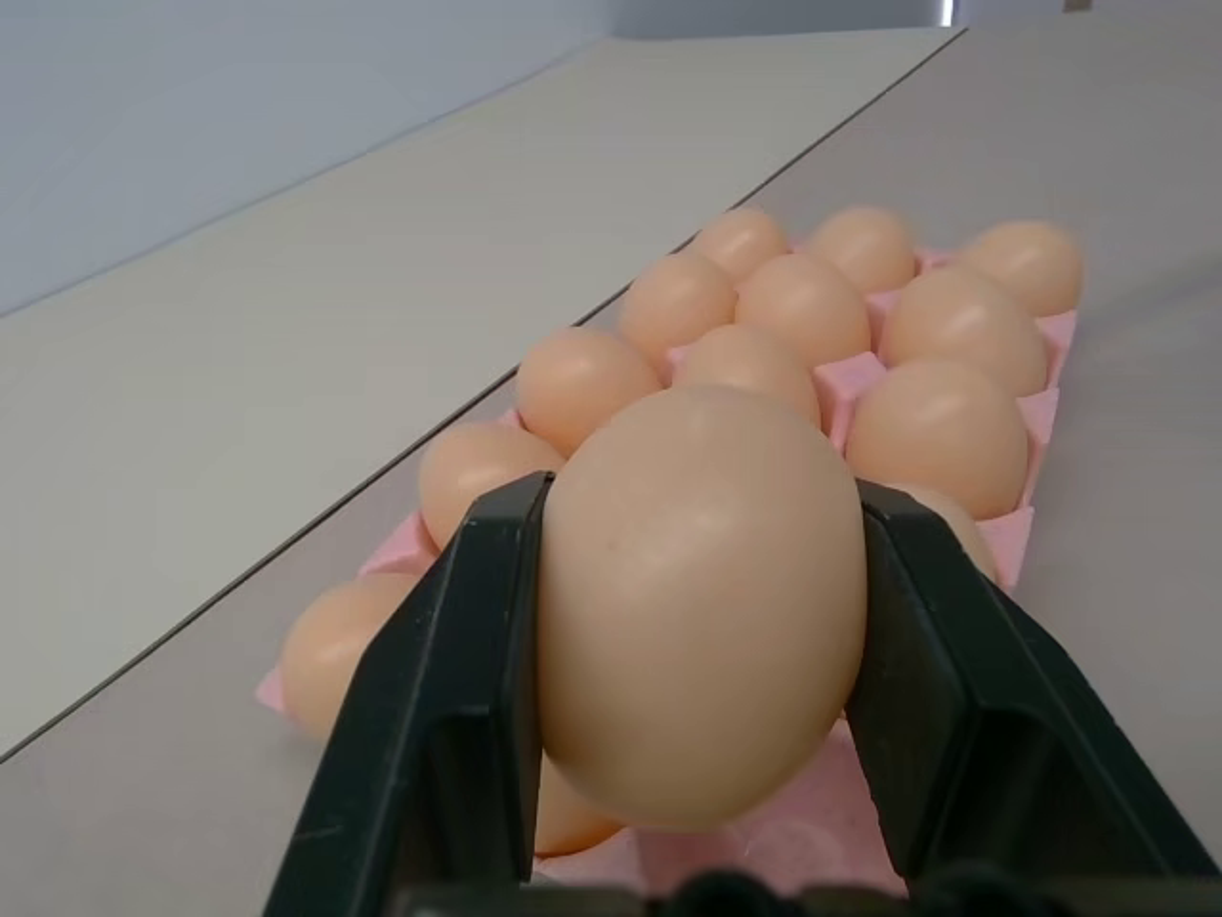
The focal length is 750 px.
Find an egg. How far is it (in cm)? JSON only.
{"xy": [701, 564], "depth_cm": 7.3}
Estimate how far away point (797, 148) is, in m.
0.429
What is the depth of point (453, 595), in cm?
6.9
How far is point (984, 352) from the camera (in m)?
0.182
